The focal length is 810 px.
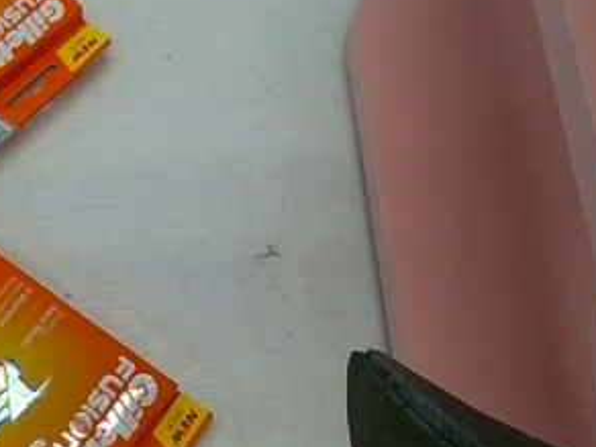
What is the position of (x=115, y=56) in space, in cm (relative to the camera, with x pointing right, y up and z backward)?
(-10.1, 9.2, -43.8)

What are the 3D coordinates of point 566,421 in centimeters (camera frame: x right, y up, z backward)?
(12.4, -9.4, -39.6)

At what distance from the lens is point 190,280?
1.326 feet

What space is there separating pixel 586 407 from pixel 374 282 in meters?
0.12

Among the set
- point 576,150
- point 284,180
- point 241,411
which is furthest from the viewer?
point 284,180

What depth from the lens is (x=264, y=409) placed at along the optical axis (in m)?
0.39

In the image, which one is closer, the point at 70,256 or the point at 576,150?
the point at 576,150

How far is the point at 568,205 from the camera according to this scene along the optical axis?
439mm

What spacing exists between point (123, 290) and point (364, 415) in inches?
10.65

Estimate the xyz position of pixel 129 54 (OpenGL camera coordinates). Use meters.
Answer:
(-0.093, 0.094, -0.441)

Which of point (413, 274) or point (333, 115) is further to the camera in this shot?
point (333, 115)

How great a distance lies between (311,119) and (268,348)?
0.13 m

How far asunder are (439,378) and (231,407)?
0.325ft

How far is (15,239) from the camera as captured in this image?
39.0cm

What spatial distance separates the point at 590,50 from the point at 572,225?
0.19 metres

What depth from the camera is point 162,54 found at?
0.45 meters

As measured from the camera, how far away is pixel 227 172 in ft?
1.41

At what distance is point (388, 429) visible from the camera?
12.6 centimetres

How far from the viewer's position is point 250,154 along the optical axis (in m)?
0.44

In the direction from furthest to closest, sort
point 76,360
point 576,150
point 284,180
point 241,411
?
1. point 284,180
2. point 241,411
3. point 76,360
4. point 576,150

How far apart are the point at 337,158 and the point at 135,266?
12.6 centimetres

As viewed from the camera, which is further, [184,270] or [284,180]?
[284,180]

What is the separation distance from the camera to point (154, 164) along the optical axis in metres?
0.42
